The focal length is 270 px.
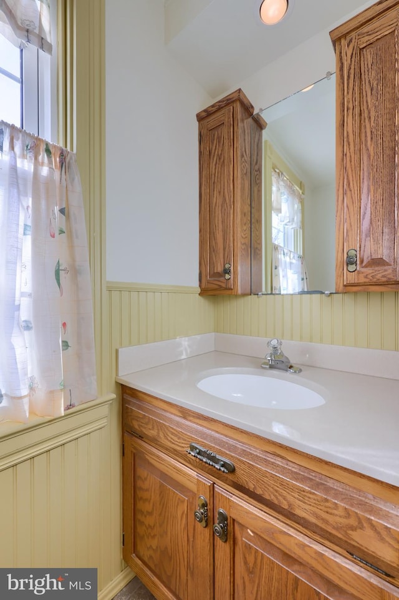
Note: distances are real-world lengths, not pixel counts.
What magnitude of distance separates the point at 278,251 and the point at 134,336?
83cm

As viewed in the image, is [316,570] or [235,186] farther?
[235,186]

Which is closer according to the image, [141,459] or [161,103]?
[141,459]

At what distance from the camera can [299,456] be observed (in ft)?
2.02

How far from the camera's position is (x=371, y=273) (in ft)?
3.01

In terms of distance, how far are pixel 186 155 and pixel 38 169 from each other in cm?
83

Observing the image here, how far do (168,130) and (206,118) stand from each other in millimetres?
267

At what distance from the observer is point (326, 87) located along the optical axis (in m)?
1.20

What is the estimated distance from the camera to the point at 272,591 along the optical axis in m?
0.67

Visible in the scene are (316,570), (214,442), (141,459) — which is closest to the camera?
(316,570)

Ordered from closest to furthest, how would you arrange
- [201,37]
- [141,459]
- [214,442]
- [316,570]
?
[316,570]
[214,442]
[141,459]
[201,37]

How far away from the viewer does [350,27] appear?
0.93 meters

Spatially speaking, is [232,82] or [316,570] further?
[232,82]

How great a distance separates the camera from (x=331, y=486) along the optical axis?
57 cm

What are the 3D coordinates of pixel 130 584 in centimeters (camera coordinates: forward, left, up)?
(115, 29, -120)

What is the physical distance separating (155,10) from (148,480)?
81.7 inches

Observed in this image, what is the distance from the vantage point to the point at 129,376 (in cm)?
113

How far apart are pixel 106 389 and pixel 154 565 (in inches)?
25.9

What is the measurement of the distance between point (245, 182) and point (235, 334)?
0.82m

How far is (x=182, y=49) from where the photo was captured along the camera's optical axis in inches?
53.4

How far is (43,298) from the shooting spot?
0.86 m

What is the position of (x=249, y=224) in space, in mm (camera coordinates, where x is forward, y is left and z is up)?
(1442, -267, 401)

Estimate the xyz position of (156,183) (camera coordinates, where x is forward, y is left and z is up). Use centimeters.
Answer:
(130, 20, 56)
